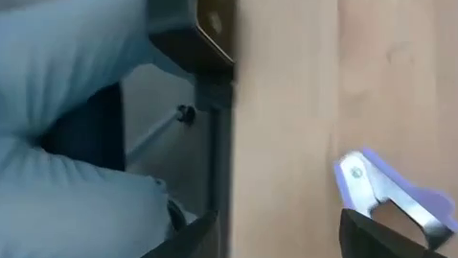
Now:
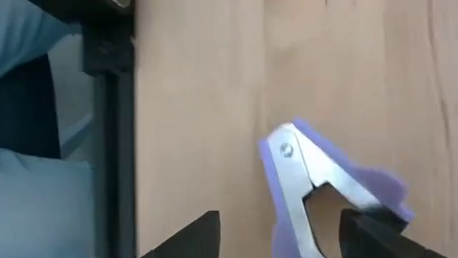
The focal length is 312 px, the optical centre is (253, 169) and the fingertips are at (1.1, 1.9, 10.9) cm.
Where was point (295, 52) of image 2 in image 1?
[364, 97]
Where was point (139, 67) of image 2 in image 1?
[237, 104]
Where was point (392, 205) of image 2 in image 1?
[442, 217]
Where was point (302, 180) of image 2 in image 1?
[369, 196]
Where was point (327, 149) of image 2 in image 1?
[389, 173]
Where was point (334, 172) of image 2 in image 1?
[395, 191]
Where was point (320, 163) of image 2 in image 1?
[383, 184]
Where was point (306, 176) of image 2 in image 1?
[372, 194]
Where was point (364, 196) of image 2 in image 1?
[419, 209]
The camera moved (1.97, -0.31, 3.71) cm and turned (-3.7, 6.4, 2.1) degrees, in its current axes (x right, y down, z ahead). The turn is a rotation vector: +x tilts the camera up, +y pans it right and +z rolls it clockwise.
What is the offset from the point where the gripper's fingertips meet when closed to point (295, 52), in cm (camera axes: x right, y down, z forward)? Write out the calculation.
Same point in image 1: (364, 97)
Lens distortion: small
Without the rotation = (364, 97) rotated by (3.7, -6.4, -2.1) degrees = (325, 75)
Shift in x = 325 - 295 = 30 px
Pixels from centre = 325 - 253 = 72 px
Depth = (focal length · move right - pixels from centre · move ahead) / shift = (312 · 1.97 - 72 · 3.71) / 30 = (614.64 - 267.12) / 30 = 347.52 / 30 = 11.6 cm
Right of the camera = (x - centre x) · depth / focal length = (295 - 253) · 11.6 / 312 = 1.6 cm
Down from the camera = (y - centre y) · depth / focal length = (52 - 169) · 11.6 / 312 = -4.4 cm
From the fingertips = (right, down, depth) - fingertips = (1.6, -4.4, 11.6) - (1.1, 1.9, 10.9) = (0.5, -6.3, 0.7) cm
Is that point where the fingertips would close? no
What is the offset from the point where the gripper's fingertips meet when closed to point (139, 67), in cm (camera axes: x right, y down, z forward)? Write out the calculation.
Same point in image 1: (237, 104)
Lens distortion: small
Without the rotation = (237, 104) rotated by (3.7, -6.4, -2.1) degrees = (198, 83)
Shift in x = 198 - 139 = 59 px
Pixels from centre = 198 - 253 = -55 px
Depth = (focal length · move right - pixels from centre · move ahead) / shift = (312 · 1.97 - (-55) · 3.71) / 59 = (614.64 - (-204.05)) / 59 = 818.69 / 59 = 13.9 cm
Right of the camera = (x - centre x) · depth / focal length = (139 - 253) · 13.9 / 312 = -5.1 cm
Down from the camera = (y - centre y) · depth / focal length = (67 - 169) · 13.9 / 312 = -4.5 cm
From the fingertips = (right, down, depth) - fingertips = (-5.1, -4.5, 13.9) - (1.1, 1.9, 10.9) = (-6.2, -6.4, 3.0) cm
Is that point where the fingertips would close? no
